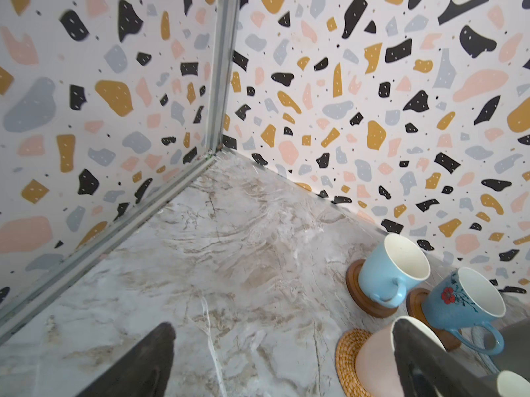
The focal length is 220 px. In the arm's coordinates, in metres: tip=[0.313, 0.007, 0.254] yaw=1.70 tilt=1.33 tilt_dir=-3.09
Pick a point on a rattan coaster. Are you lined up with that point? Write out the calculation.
Rattan coaster: pixel (353, 339)
Going straight down, the gripper lands: below the image
Offset right in the image ≈ 0.196 m
Offset up in the image ≈ 0.098 m
Image right, in the arm's axes = (cos(yaw), sin(yaw)) = (cos(1.70), sin(1.70)) = (-0.129, 0.992)
Image up, in the arm's axes = (-sin(yaw), cos(yaw)) = (-0.992, -0.129)
Move = offset right × image right + offset up × image up = 0.196 × (-0.129, 0.992) + 0.098 × (-0.992, -0.129) = (-0.122, 0.182) m
Target = tip + move = (0.313, 0.007) + (-0.122, 0.182) = (0.191, 0.189) m
Distance to move = √((-0.122)² + 0.182²) = 0.219 m
Lined up (within 0.02 m)? 0.219 ≥ 0.02, so no
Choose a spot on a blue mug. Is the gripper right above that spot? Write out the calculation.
Blue mug: pixel (395, 269)
Going straight down, the gripper lands: below the image
Offset right in the image ≈ 0.225 m
Offset up in the image ≈ 0.158 m
Image right, in the arm's axes = (cos(yaw), sin(yaw)) = (cos(1.70), sin(1.70)) = (-0.129, 0.992)
Image up, in the arm's axes = (-sin(yaw), cos(yaw)) = (-0.992, -0.129)
Move = offset right × image right + offset up × image up = 0.225 × (-0.129, 0.992) + 0.158 × (-0.992, -0.129) = (-0.186, 0.203) m
Target = tip + move = (0.313, 0.007) + (-0.186, 0.203) = (0.127, 0.210) m
Distance to move = √((-0.186)² + 0.203²) = 0.275 m
Lined up (within 0.02 m)? 0.275 ≥ 0.02, so no
